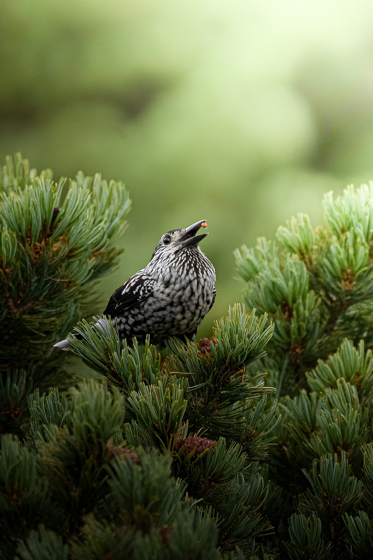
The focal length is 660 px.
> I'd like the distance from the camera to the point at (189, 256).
101.2 cm
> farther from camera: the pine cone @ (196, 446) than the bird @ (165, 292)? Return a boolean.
False
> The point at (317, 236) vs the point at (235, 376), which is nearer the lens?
The point at (235, 376)
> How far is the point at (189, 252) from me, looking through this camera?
101.9 cm
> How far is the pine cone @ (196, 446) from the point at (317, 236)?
56.9 cm
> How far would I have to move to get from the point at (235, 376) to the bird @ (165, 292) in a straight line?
25.6 cm
